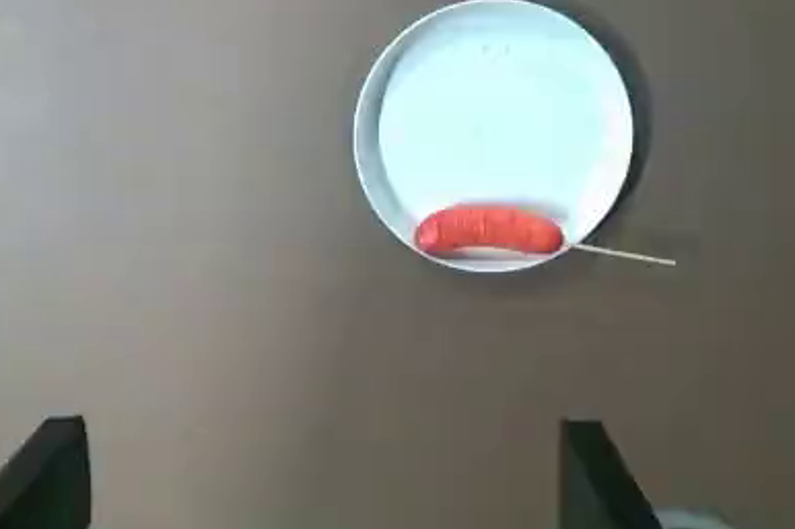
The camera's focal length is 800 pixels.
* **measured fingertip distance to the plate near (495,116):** 40.0 cm
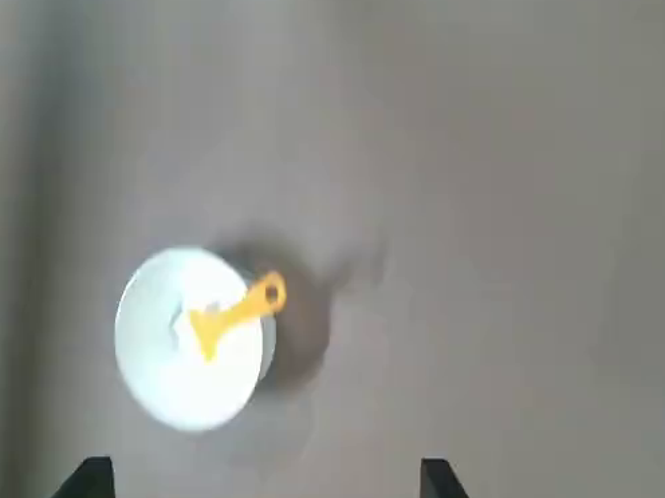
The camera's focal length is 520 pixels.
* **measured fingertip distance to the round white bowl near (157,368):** 24.5 cm
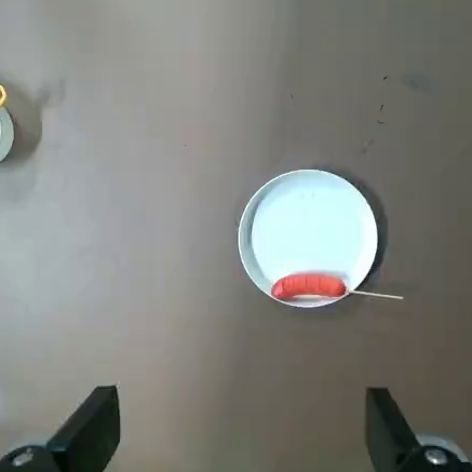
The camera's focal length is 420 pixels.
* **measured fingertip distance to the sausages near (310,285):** 40.1 cm
